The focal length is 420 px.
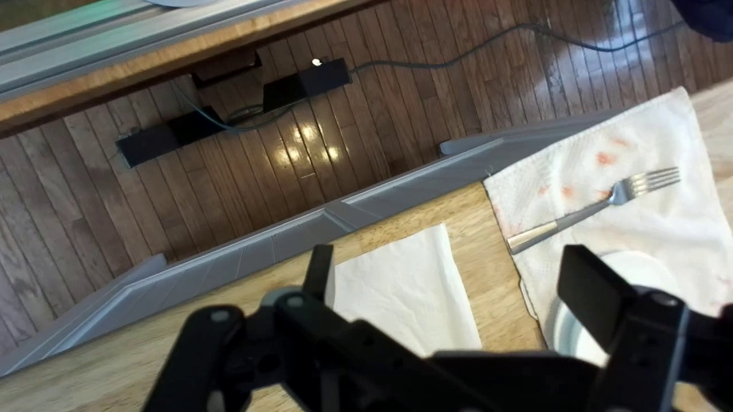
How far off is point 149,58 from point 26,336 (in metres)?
1.195

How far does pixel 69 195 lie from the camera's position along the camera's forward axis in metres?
1.163

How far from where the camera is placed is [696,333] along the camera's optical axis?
0.365ft

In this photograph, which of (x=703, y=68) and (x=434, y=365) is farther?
(x=703, y=68)

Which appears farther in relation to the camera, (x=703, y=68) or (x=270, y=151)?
(x=703, y=68)

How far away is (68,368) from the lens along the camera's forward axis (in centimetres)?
35.5

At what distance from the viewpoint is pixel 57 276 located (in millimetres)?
1175

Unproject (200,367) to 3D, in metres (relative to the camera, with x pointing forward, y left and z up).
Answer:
(0.090, 0.036, -0.034)

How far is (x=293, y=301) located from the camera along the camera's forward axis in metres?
0.114

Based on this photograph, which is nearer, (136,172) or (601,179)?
(601,179)

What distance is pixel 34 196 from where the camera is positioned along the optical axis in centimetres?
114.5

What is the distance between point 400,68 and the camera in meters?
1.355

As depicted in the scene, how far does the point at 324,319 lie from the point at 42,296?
141.2 cm

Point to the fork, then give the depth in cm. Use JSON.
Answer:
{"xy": [618, 193], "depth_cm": 46.0}

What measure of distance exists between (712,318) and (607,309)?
0.025 meters

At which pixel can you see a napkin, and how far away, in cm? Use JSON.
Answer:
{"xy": [401, 286], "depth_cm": 42.4}

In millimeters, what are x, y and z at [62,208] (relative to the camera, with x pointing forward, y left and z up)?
(1163, 850, 1)

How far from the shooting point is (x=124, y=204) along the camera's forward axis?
3.920ft

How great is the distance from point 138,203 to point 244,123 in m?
0.378
